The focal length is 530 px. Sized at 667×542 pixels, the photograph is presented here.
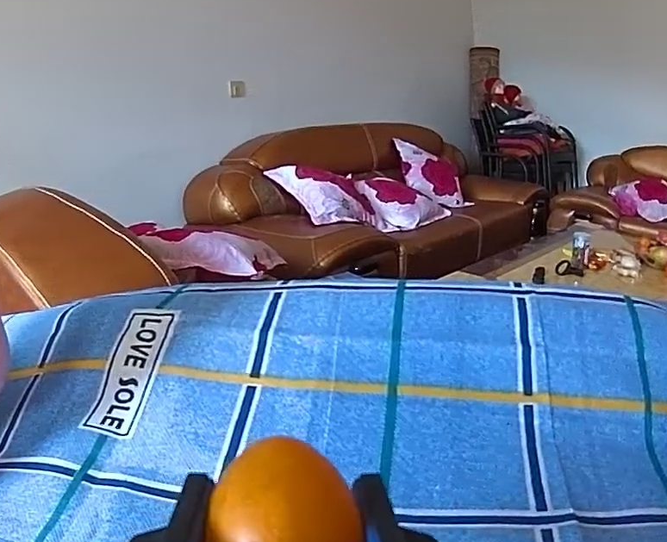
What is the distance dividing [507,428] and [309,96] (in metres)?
2.887

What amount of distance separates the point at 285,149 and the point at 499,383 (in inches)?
94.89

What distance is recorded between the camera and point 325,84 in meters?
3.004

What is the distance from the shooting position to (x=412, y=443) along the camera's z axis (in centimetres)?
25.5

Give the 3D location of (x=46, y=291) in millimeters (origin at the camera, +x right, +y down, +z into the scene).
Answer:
(-521, 23, 861)

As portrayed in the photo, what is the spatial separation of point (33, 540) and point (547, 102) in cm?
440.1

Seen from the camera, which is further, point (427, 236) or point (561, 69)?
point (561, 69)

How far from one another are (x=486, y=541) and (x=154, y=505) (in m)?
0.155

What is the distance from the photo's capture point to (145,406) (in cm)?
27.8

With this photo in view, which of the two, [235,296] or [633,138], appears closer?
[235,296]

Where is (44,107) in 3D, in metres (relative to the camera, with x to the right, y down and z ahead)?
(-1.159, -0.725, 1.879)

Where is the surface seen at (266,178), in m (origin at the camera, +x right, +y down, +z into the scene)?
(-0.294, -0.420, 2.352)

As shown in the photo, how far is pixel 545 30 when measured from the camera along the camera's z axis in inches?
146.78

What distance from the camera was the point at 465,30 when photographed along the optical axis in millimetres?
4018

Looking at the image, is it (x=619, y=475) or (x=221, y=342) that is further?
(x=221, y=342)

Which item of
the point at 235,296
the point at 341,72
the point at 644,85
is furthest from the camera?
the point at 644,85

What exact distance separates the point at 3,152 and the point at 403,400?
209.4 centimetres

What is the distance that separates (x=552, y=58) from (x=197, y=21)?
2824 mm

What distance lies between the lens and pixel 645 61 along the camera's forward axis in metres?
3.280

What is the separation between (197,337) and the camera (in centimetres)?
31.3

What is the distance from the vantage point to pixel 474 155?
158.54 inches

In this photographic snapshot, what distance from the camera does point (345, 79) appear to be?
3122 millimetres

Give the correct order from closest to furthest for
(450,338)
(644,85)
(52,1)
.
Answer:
(450,338), (52,1), (644,85)
